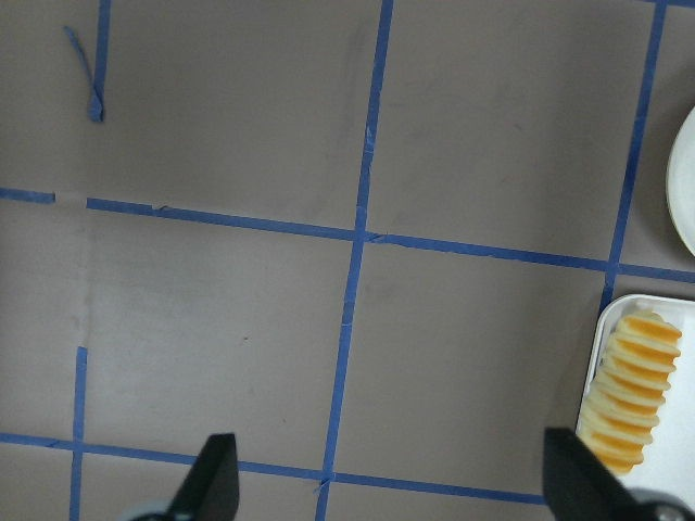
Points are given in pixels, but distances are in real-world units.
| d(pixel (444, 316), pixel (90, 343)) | 33.6cm |
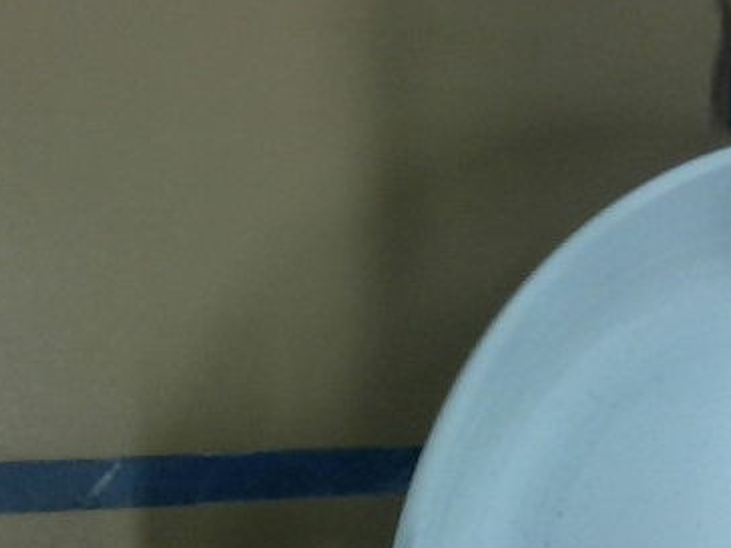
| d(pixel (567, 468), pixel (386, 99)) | 8.9cm |
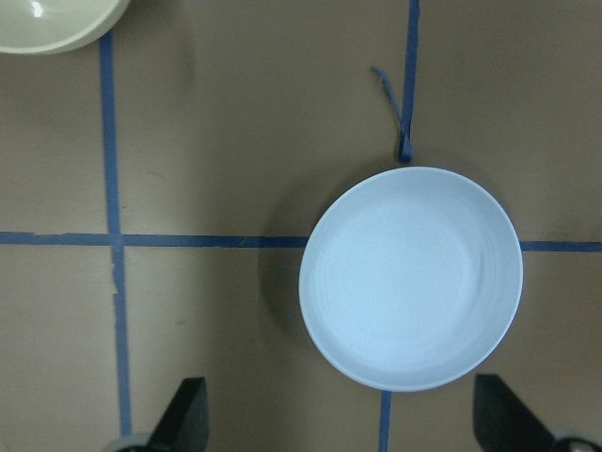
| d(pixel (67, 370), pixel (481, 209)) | 46.6cm |
